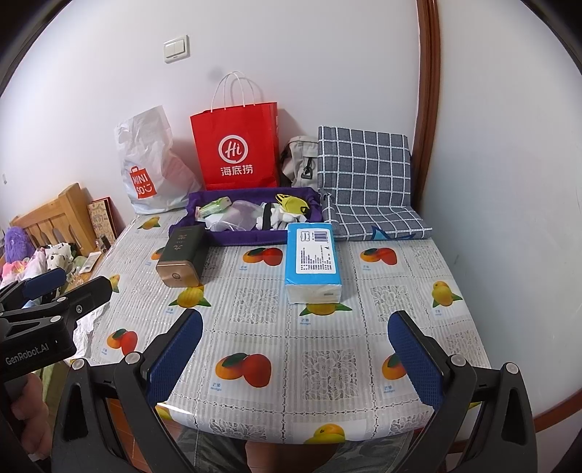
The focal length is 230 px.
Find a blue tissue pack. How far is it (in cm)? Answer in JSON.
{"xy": [312, 268], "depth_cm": 36.1}
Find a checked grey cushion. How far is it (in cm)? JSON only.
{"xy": [362, 168], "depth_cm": 55.0}
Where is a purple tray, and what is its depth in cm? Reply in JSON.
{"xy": [257, 196], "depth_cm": 63.1}
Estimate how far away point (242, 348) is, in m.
0.315
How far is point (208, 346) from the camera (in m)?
0.314
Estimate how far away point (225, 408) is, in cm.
24.0
